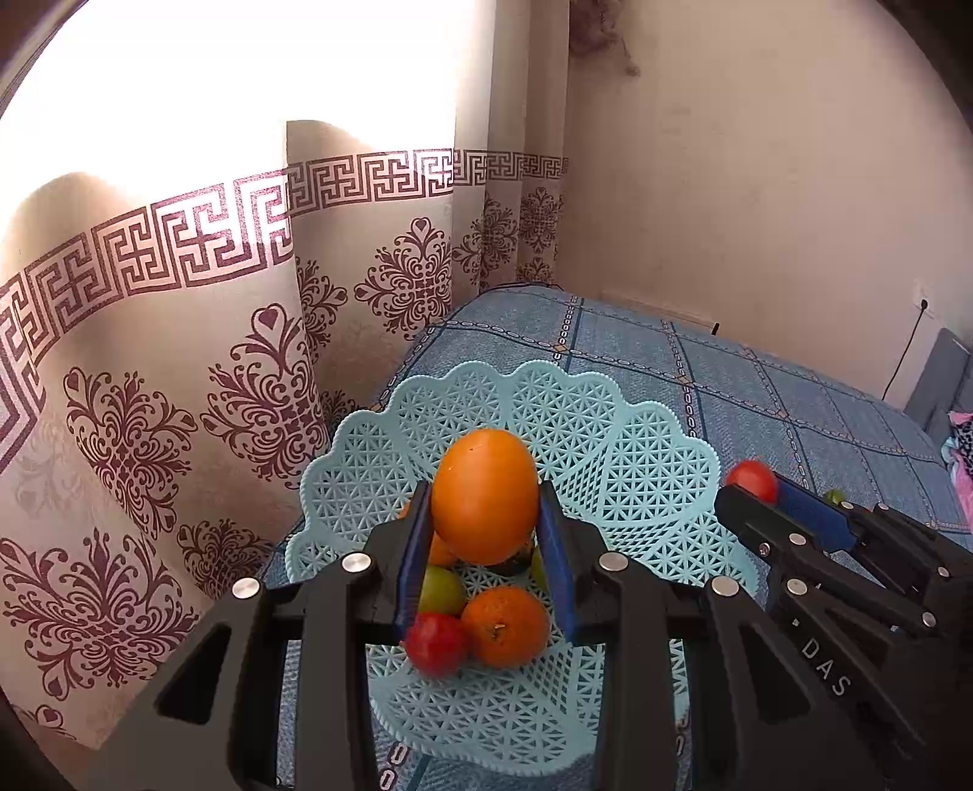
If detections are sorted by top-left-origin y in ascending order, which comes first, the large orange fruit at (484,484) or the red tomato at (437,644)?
the large orange fruit
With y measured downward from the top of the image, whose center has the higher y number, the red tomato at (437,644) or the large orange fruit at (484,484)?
the red tomato
